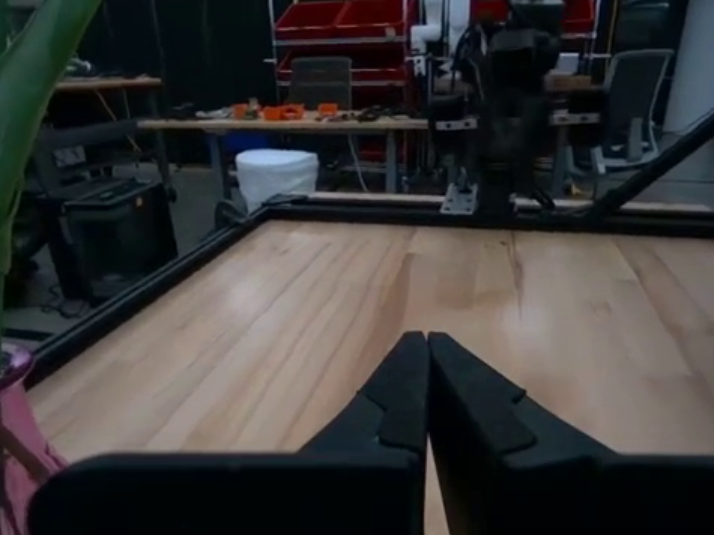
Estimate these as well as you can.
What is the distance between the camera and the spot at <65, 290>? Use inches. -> about 102.3 in
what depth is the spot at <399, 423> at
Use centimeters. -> about 6.5 cm
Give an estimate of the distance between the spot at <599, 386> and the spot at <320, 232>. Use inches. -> about 18.8 in
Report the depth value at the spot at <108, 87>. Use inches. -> about 143.9 in
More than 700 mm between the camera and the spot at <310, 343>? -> no
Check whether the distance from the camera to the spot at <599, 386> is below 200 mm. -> no
